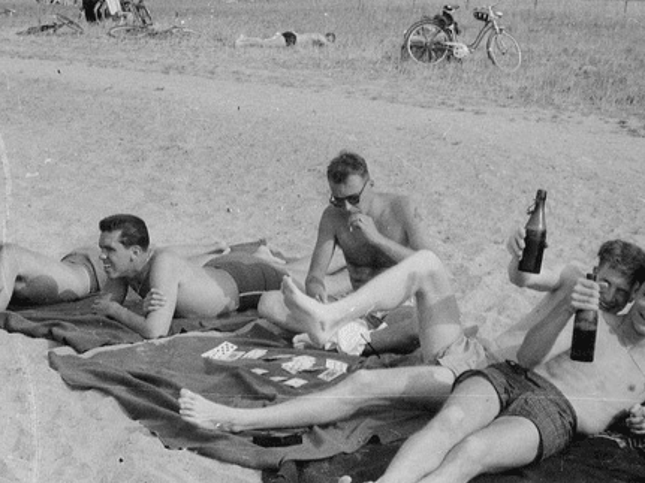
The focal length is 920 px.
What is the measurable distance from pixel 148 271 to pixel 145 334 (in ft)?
1.24

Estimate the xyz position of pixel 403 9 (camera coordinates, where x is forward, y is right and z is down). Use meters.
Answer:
(30.86, 2.68, -7.68)

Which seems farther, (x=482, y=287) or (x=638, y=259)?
(x=482, y=287)

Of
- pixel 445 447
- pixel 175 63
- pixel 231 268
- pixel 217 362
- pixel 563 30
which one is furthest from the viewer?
pixel 563 30

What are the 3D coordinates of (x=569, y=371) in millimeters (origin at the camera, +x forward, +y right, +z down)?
(4179, 1125, 593)

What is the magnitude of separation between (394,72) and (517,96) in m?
2.79

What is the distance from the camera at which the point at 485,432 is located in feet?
12.6

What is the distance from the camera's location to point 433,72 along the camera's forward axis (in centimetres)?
1558

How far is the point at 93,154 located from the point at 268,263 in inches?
196

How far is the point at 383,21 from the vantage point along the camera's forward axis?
25288 millimetres

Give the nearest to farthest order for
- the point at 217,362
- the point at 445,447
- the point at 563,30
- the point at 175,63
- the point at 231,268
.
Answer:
1. the point at 445,447
2. the point at 217,362
3. the point at 231,268
4. the point at 175,63
5. the point at 563,30

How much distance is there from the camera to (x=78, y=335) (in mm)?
5372

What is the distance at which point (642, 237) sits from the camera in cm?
773

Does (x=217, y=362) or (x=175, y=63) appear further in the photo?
(x=175, y=63)

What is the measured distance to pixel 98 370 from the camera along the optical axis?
16.3 feet

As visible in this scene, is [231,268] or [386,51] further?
[386,51]

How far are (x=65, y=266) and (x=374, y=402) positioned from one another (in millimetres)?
2650

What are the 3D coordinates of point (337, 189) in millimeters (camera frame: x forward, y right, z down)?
(5400, 88, -305)

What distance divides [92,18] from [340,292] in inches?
812

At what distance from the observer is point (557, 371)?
418 cm

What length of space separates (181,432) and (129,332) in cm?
129

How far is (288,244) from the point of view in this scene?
310 inches

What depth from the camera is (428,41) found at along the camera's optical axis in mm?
16556
